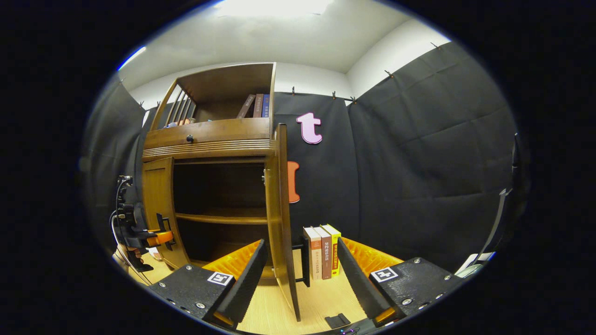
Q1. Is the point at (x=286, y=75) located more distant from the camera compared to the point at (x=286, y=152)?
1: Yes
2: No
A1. 1

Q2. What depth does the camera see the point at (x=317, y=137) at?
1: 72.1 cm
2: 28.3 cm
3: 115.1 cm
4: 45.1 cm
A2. 3

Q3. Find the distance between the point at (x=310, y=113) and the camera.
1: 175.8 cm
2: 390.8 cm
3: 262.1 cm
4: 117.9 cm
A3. 4

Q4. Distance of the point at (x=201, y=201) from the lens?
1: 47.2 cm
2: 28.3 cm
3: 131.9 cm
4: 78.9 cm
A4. 4

